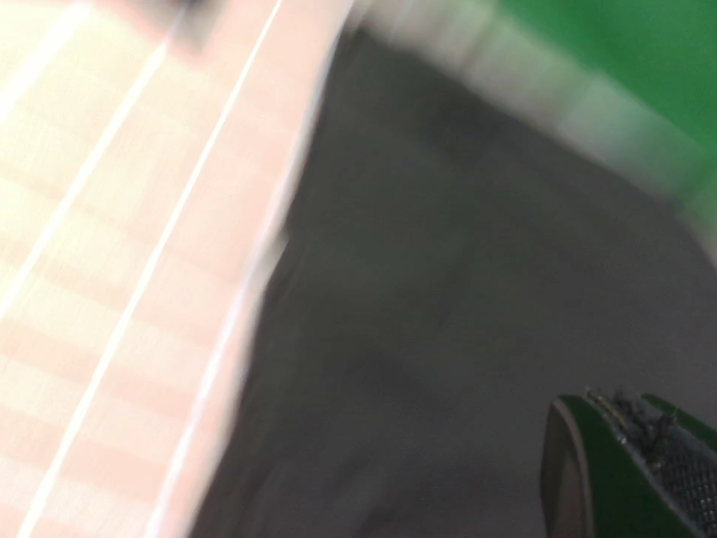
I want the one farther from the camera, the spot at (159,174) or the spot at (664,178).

the spot at (664,178)

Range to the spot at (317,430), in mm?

approximately 362mm

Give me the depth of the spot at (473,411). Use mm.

approximately 436mm

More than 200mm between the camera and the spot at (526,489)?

yes

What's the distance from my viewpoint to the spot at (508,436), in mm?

approximately 446mm

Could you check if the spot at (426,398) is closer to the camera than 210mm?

no

